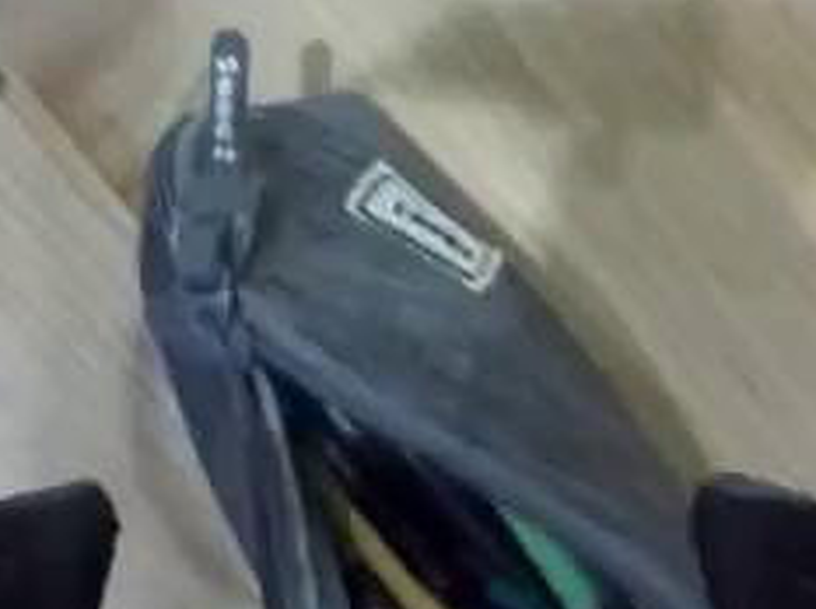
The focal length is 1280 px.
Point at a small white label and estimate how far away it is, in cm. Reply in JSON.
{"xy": [390, 201], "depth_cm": 29.1}
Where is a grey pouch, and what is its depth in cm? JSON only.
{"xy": [344, 306], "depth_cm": 25.8}
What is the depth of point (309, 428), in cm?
26.9
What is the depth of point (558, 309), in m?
0.336
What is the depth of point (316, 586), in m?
0.269
